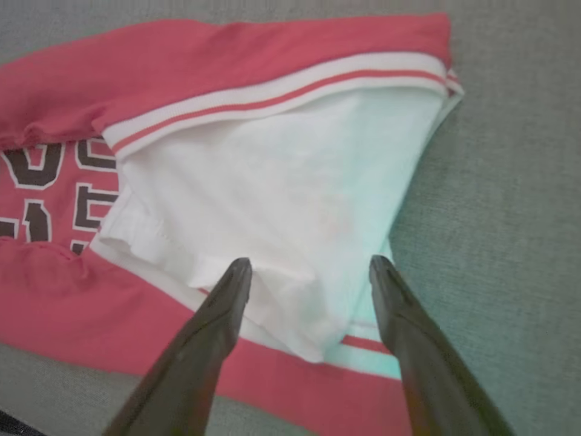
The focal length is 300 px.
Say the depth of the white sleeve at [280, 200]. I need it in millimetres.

Approximately 128 mm.

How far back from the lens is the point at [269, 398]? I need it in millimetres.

Approximately 133 mm.

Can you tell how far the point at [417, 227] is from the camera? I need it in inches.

Approximately 5.3 in.

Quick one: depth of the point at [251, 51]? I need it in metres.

Approximately 0.145 m.

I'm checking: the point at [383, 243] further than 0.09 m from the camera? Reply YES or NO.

YES.

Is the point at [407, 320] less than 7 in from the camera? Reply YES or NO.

YES.

